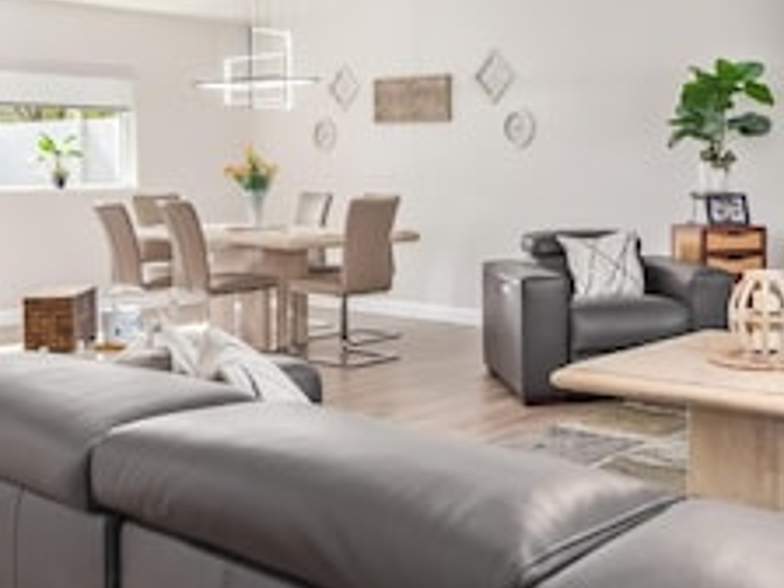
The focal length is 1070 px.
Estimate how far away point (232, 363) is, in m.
2.262
